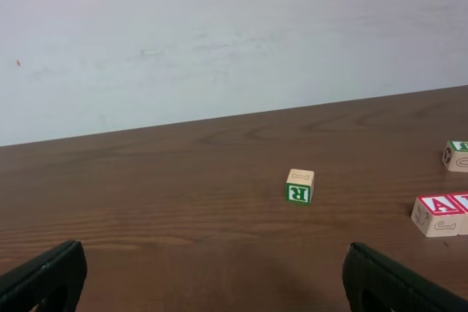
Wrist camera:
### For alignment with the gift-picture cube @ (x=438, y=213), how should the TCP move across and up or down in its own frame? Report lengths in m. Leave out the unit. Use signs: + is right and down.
[0.218, 0.096]

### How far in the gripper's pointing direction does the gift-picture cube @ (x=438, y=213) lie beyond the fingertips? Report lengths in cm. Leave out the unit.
14.7

